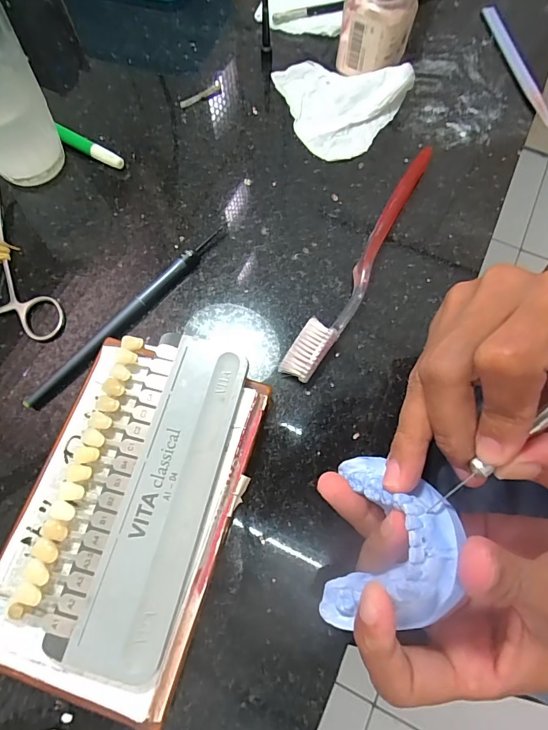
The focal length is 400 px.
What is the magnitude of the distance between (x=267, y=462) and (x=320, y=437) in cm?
3.2

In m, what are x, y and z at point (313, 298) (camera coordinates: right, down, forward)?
(0.025, -0.041, 0.244)

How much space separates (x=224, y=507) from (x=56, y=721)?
114 millimetres

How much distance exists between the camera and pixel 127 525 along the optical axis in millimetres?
176

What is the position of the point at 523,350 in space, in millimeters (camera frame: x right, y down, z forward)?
(80, -5, 126)

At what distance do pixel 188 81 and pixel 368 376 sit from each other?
265 millimetres

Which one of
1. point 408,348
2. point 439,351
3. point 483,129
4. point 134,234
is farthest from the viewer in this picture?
point 483,129

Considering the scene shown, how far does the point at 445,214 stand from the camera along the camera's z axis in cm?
26.6

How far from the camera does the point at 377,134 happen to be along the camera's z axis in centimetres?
28.7

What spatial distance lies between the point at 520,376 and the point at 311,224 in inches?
6.88

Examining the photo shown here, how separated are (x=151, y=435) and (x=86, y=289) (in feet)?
0.372

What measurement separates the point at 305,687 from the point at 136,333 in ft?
0.654

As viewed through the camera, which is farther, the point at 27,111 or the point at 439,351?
the point at 27,111

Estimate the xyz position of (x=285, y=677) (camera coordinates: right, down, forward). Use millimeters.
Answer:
(5, 141, 179)

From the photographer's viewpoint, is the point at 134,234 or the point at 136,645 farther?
the point at 134,234

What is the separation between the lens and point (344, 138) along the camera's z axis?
28.4cm

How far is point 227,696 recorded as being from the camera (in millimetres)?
177

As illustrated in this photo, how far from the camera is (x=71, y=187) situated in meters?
0.271

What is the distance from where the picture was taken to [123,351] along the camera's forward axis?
0.203 m

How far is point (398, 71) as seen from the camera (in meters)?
0.276

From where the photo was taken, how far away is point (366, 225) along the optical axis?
262 mm

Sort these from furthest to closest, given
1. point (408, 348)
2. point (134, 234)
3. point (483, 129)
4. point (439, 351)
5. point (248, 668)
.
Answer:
point (483, 129), point (134, 234), point (408, 348), point (248, 668), point (439, 351)

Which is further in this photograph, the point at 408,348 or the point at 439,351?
the point at 408,348
